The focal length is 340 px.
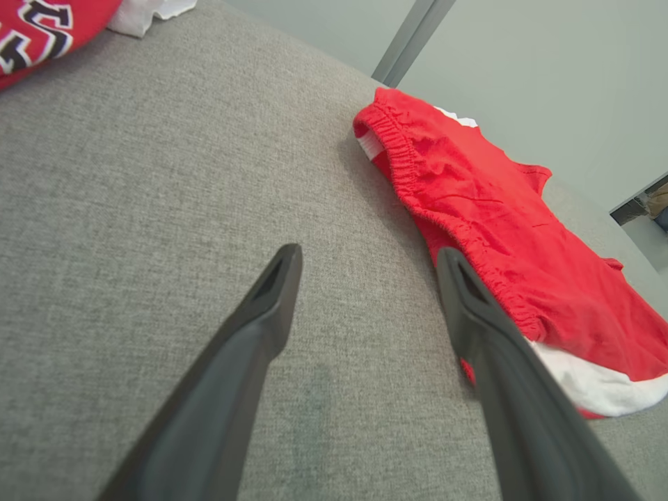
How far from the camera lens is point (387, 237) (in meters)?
0.20

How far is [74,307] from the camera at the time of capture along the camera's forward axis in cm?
11.3

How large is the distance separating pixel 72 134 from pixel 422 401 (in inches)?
7.53

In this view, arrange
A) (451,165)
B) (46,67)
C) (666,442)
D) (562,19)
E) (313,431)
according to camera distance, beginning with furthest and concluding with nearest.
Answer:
(562,19)
(666,442)
(451,165)
(46,67)
(313,431)

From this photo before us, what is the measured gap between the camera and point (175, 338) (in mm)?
122

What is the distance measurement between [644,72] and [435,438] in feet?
3.26

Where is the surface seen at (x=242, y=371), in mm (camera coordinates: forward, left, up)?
(70, 18, -24)

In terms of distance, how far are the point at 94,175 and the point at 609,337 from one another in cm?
29.1

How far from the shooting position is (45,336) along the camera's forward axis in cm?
10.6

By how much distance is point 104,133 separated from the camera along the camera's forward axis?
0.15 m

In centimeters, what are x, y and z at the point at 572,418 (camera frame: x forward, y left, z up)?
(5.5, -4.1, -2.9)

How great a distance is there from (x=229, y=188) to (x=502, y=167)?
0.30m

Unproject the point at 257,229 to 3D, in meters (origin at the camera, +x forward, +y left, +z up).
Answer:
(0.160, 0.035, 0.010)

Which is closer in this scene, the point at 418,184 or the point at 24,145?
the point at 24,145

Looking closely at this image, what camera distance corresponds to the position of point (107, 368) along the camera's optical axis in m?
0.11

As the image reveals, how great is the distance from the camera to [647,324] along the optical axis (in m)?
0.28

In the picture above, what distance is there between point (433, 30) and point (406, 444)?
27.95 inches

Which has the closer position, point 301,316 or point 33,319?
point 33,319

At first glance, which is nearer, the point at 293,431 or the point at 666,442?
the point at 293,431

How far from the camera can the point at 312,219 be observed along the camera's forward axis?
0.18 metres

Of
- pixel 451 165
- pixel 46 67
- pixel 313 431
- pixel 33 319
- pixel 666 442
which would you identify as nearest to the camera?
pixel 33 319

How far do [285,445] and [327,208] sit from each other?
0.12m

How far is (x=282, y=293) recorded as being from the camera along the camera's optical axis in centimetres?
8.6
